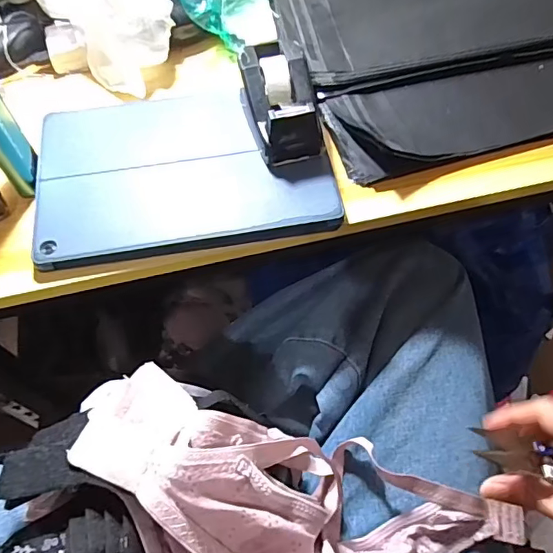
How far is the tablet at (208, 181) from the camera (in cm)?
42.1
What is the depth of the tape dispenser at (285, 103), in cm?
41.4
